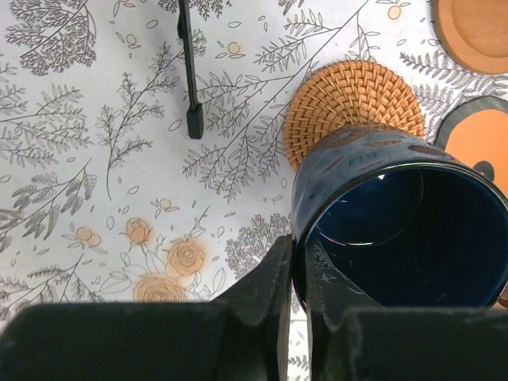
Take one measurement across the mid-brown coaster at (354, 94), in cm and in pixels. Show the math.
Actual size ≈ 9.0 cm
Edge pixels: (284, 125), (411, 90)
Size in pixels = √((411 - 284)² + (125 - 90)²) = 132 px
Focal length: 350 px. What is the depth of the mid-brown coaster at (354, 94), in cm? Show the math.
Distance from the camera = focal length · actual size / size in pixels = 350 · 9.0 / 132 = 23.9 cm
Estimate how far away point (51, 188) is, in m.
0.243
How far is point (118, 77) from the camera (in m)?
0.227
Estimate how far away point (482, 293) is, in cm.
15.0
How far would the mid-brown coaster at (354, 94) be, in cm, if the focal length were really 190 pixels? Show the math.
Distance from the camera = focal length · actual size / size in pixels = 190 · 9.0 / 132 = 13.0 cm
